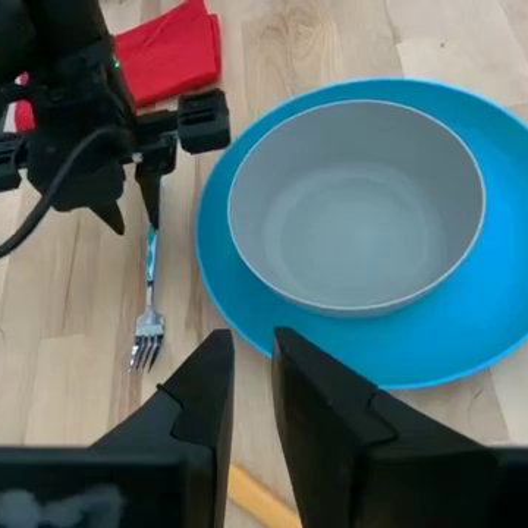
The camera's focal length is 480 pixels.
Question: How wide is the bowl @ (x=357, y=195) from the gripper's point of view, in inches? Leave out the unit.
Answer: 6.1

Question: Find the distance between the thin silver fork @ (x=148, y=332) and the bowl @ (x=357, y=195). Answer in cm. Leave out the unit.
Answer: 19.1

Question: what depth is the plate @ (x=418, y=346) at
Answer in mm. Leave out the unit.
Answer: 300

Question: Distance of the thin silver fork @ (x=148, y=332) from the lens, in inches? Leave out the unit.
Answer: 14.4

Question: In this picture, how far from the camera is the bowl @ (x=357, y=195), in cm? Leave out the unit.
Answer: 36.4

